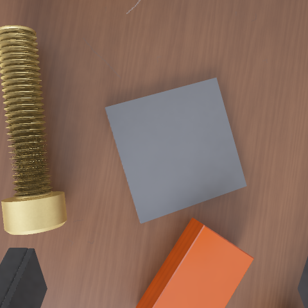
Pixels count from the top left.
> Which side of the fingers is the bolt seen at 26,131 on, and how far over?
Roughly 5.9 cm left for the bolt seen at 26,131.
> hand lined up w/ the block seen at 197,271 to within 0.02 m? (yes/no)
no
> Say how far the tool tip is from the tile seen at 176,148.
roughly 6.7 cm
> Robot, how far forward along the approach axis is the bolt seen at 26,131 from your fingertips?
It's 4.6 cm.
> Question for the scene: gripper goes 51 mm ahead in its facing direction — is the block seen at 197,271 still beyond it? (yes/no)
no
